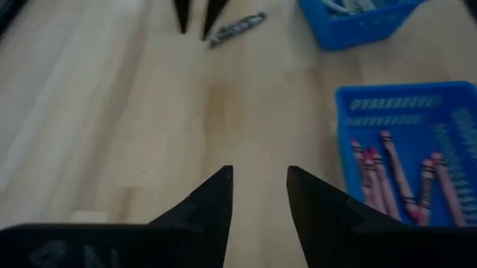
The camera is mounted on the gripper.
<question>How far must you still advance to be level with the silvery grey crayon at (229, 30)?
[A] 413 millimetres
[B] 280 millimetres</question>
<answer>[B]</answer>
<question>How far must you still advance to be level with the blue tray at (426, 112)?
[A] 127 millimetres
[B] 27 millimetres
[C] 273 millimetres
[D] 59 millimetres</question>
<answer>[A]</answer>
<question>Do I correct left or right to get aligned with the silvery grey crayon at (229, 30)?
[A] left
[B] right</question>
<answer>[A]</answer>
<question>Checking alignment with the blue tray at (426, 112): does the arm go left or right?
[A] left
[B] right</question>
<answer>[B]</answer>
